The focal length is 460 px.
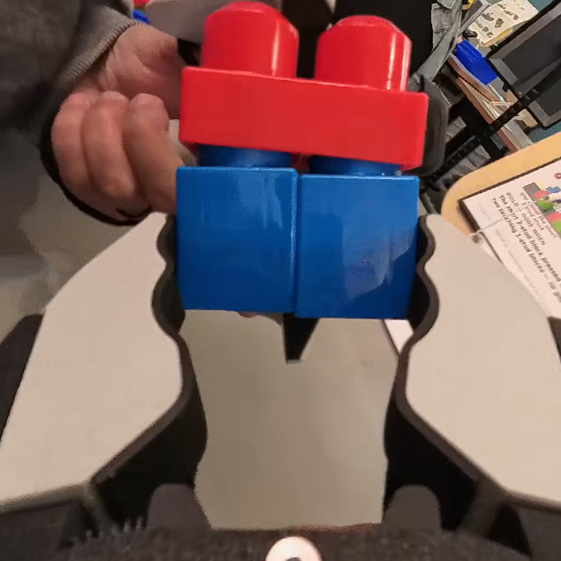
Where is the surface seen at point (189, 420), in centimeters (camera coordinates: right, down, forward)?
(-1.4, 2.2, 7.6)

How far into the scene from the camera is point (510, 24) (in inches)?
118.19

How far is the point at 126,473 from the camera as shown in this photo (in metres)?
0.07

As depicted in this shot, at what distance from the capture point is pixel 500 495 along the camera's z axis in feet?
0.20

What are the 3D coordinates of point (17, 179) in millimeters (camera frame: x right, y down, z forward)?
(-172, -68, 307)

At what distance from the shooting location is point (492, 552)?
5.2cm

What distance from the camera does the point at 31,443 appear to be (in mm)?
69

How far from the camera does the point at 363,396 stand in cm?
39.7

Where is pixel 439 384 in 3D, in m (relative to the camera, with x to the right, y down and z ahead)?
(0.026, 0.017, 0.076)

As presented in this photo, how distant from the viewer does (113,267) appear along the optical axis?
0.339ft

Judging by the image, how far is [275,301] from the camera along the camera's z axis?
0.12 m

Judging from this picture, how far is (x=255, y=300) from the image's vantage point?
123 mm
